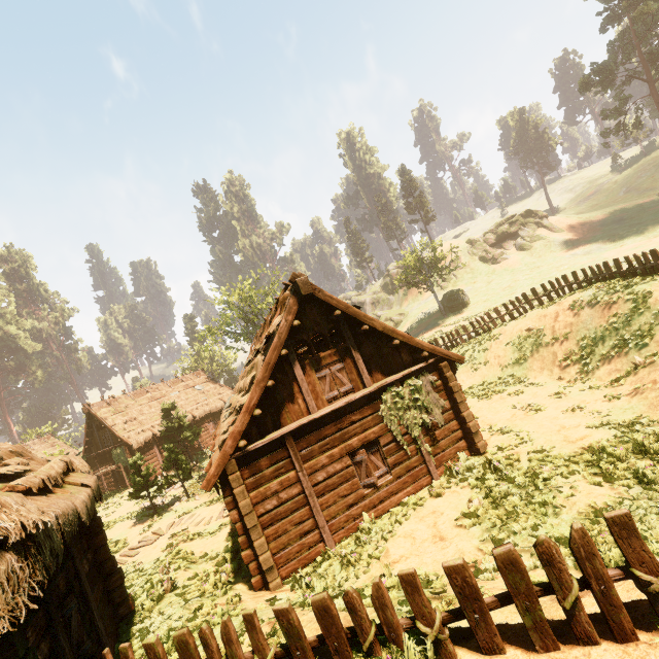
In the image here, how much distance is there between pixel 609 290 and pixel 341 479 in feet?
50.6

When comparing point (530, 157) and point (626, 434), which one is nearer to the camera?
point (626, 434)

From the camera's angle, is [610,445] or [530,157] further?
[530,157]

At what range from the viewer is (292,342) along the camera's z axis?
34.9 feet

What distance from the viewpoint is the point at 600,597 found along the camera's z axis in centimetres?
363

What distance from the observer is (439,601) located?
518 centimetres

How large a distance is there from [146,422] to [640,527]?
1273 inches

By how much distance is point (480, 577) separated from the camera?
20.8 ft

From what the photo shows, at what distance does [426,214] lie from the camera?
6116 centimetres

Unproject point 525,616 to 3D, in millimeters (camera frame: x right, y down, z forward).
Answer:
(2264, 3310, 3803)

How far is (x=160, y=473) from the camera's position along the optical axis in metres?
28.0

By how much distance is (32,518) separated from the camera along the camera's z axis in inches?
172

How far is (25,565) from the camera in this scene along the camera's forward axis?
4039 millimetres

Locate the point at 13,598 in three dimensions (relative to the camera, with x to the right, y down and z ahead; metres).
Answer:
(-3.60, 3.07, 3.75)

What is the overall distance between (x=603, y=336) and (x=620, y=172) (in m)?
78.3

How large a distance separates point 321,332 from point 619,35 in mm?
55543

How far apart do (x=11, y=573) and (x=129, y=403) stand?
3096 centimetres

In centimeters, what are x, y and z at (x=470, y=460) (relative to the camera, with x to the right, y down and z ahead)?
(480, 449, 1126)

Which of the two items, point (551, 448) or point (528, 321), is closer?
point (551, 448)

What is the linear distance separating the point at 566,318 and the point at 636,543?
53.5ft

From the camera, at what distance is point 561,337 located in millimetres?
16656

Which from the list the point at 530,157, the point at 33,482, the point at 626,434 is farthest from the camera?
the point at 530,157

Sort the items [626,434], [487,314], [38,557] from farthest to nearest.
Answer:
[487,314], [626,434], [38,557]
